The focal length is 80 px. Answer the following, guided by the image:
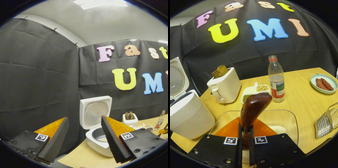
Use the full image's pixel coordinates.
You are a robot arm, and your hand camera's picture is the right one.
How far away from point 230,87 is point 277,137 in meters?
0.35

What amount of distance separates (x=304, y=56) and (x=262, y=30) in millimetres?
500

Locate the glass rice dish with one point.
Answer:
(282, 121)

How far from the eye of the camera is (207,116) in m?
0.22

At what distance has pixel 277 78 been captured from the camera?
0.26 m

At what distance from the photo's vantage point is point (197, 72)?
720 mm

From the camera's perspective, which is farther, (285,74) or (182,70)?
(285,74)

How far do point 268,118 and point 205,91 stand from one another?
0.68 meters

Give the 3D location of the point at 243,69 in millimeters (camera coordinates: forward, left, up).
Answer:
(711, 103, 160)

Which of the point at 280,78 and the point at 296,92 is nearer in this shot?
the point at 280,78

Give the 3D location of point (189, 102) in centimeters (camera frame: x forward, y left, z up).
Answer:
(15.4, 18.8, -6.4)

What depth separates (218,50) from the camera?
610 millimetres

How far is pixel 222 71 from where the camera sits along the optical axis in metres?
0.39

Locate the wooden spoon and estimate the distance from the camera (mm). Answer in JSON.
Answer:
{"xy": [252, 112], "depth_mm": 77}

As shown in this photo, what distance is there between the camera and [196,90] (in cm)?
85.6

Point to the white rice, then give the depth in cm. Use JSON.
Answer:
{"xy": [278, 129], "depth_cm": 19.9}

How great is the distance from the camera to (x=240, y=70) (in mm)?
719

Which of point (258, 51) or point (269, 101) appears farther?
point (258, 51)

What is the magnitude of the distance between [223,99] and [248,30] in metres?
0.67

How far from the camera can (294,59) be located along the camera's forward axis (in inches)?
24.74
